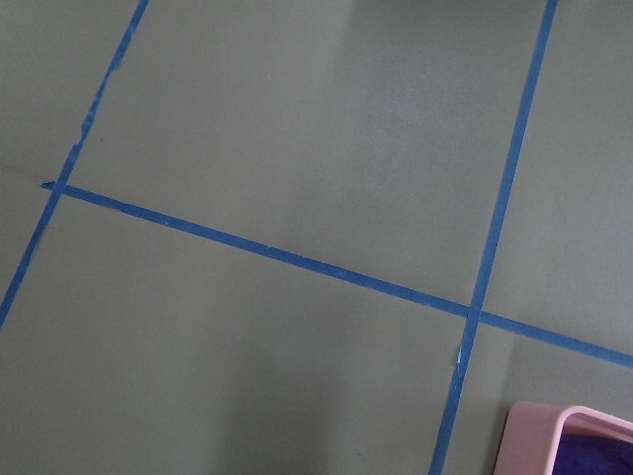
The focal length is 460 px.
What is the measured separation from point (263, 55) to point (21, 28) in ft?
0.85

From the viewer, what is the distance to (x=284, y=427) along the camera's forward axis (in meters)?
0.38

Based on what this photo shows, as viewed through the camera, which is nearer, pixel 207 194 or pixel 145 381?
pixel 145 381

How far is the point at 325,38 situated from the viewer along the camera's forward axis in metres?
0.46

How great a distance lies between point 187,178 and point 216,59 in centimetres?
12.6

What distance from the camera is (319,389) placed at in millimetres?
389

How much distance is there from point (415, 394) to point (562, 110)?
0.30 meters

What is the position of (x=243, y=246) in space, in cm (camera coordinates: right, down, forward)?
(-6.7, 1.0, 41.7)

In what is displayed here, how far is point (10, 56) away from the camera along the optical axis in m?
0.47

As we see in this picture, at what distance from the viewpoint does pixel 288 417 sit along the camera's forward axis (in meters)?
0.39

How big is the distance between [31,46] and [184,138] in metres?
0.20

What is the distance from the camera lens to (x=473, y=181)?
422 millimetres

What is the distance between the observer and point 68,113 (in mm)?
451

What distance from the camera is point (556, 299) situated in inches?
15.67

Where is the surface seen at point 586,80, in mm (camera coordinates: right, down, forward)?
(258, -150, 439)

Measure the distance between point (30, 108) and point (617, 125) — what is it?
0.57m

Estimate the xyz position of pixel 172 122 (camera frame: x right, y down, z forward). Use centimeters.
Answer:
(-14.1, -11.1, 44.5)

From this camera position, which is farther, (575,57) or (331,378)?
(575,57)

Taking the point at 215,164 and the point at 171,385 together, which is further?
the point at 215,164

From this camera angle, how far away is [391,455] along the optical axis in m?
0.38

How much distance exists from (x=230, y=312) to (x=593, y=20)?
0.45m
